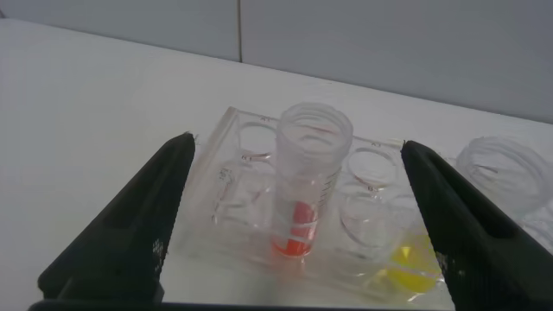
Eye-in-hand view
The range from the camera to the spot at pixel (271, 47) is 350 millimetres.
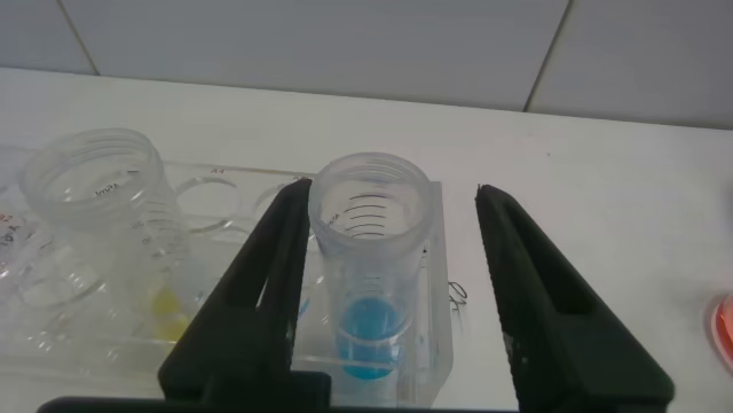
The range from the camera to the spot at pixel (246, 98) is 334 millimetres.
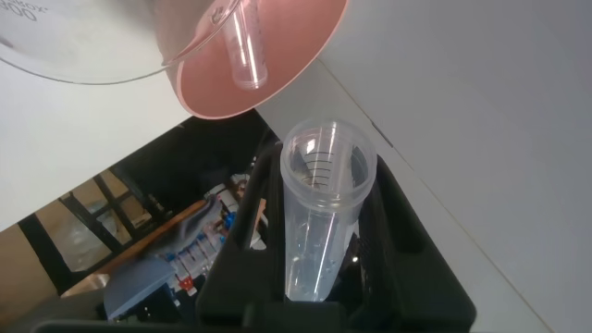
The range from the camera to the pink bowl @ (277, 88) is 286 millimetres.
